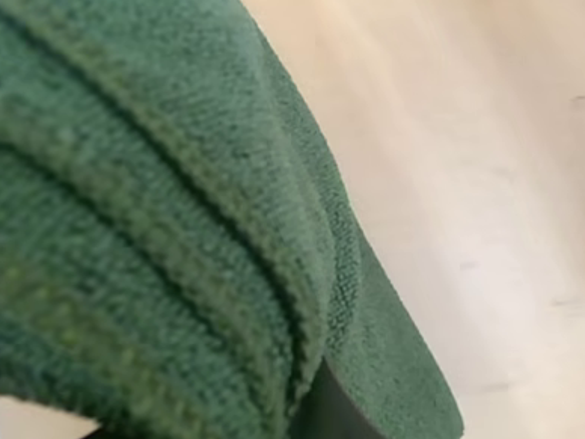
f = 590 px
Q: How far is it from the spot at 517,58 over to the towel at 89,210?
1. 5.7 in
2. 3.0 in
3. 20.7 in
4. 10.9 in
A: 4
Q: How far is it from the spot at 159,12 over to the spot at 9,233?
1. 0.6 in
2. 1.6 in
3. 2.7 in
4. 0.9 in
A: 2
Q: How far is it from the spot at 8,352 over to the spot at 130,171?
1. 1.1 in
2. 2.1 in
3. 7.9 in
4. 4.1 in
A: 1
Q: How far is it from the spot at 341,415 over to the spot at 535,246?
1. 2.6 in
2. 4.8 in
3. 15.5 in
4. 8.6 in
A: 4
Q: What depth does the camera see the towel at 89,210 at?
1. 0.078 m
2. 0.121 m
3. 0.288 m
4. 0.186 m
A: 1
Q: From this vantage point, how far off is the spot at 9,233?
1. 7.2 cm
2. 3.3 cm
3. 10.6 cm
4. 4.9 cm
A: 1
